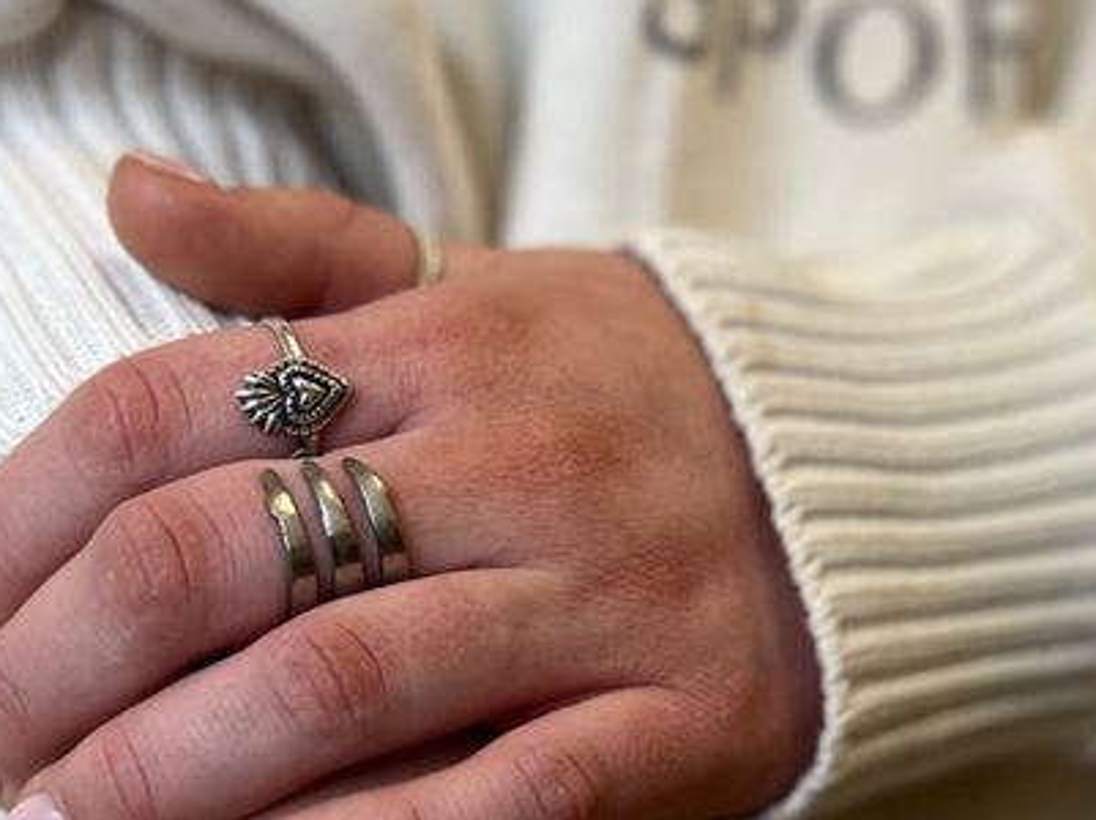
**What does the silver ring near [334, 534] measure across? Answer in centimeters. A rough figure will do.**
2 cm

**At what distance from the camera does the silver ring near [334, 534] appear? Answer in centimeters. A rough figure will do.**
63 cm

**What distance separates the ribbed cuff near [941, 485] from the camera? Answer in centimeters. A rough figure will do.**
72 cm

